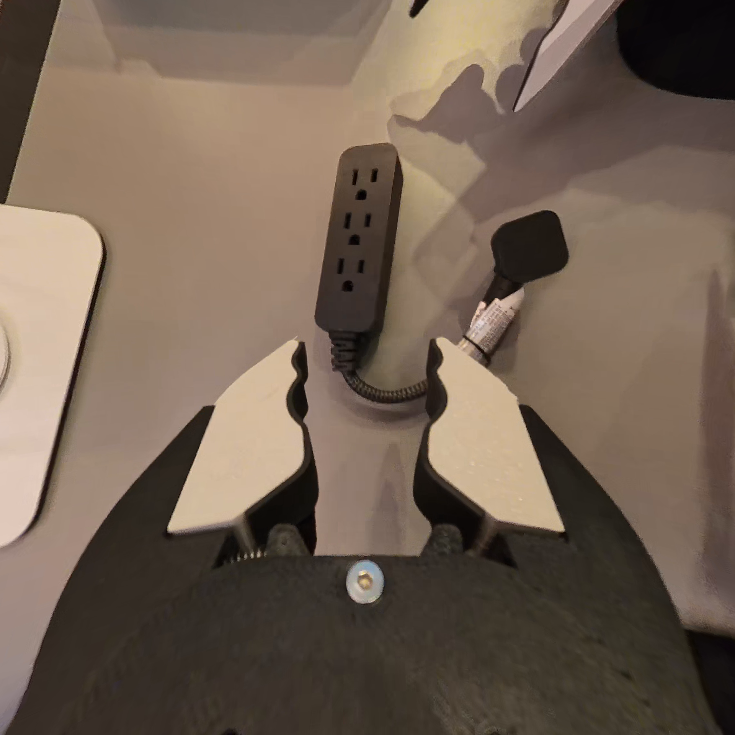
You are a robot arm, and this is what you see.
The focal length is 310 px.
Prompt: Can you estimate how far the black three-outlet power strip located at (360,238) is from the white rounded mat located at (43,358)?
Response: 22.7 cm.

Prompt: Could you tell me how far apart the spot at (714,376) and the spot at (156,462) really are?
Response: 29.6 cm.

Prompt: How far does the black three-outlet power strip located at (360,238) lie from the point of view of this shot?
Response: 18.5 cm.

